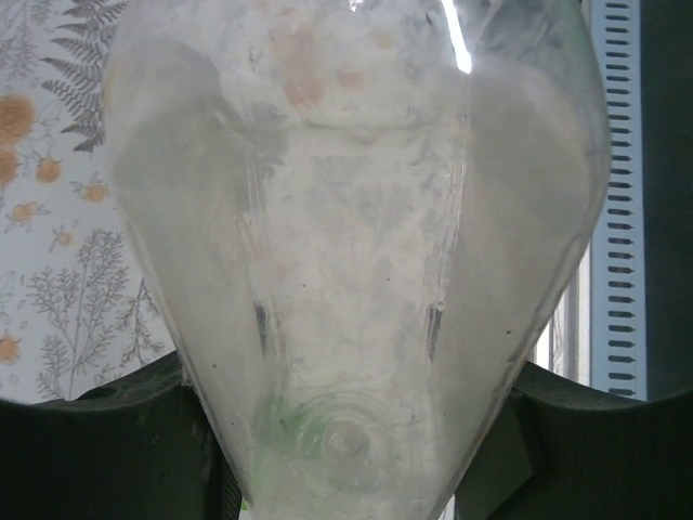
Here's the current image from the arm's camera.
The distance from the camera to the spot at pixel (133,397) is 7.1 cm.
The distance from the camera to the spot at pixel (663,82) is 33.8 cm.
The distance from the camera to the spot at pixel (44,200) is 32.9 cm.
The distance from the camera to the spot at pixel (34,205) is 32.8 cm.
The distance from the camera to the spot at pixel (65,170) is 33.2 cm.
